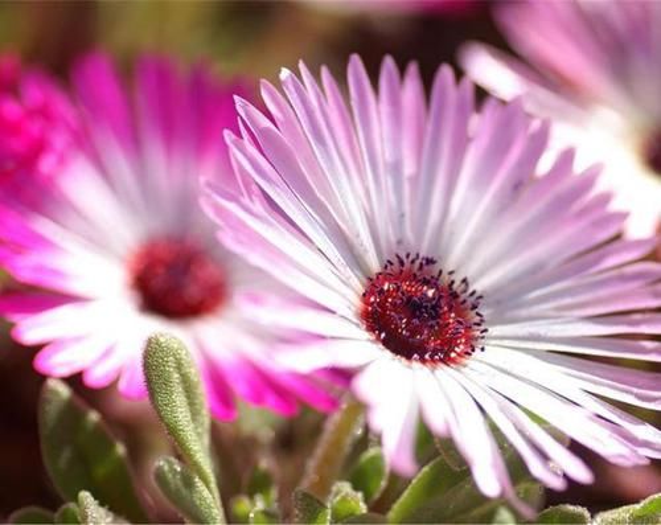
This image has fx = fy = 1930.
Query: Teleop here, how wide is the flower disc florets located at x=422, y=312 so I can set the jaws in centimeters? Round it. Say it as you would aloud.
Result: One centimetre.
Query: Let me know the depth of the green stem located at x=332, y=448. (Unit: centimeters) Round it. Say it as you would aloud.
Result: Sixteen centimetres.
